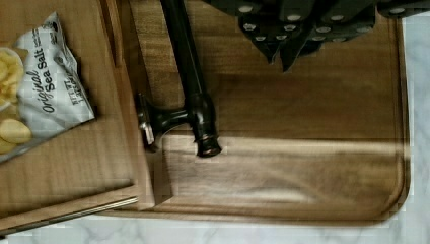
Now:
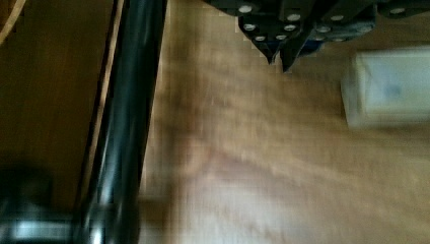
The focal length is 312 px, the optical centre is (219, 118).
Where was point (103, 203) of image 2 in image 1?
[196, 98]
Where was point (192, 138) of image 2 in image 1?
[208, 74]
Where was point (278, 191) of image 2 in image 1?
[263, 85]
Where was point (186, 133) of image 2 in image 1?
[203, 72]
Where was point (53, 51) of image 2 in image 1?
[128, 42]
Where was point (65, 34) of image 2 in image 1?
[127, 32]
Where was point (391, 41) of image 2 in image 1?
out of view
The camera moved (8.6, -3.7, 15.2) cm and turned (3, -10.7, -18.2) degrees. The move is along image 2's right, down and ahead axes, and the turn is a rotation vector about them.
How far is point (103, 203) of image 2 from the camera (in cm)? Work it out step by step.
Match in image 1: (196, 98)
Lens distortion: small
With the camera's turn undone = (196, 98) rotated by (-3, 10.7, 18.2) degrees = (258, 117)
Shift in x = 258 - 103 = 155 px
Pixels from centre = 258 - 219 = 39 px
Depth = (focal length * move right - pixels from centre * move ahead) / shift = (312 * 8.6 - 39 * 15.2) / 155 = (2683.2 - 592.8) / 155 = 2090.4 / 155 = 13.5 cm
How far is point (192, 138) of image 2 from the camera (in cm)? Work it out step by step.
Match in image 1: (208, 74)
Lens distortion: small
With the camera's turn undone = (208, 74) rotated by (-3, 10.7, 18.2) degrees = (277, 98)
Shift in x = 277 - 192 = 85 px
Pixels from centre = 277 - 219 = 58 px
Depth = (focal length * move right - pixels from centre * move ahead) / shift = (312 * 8.6 - 58 * 15.2) / 85 = (2683.2 - 881.6) / 85 = 1801.6 / 85 = 21.2 cm
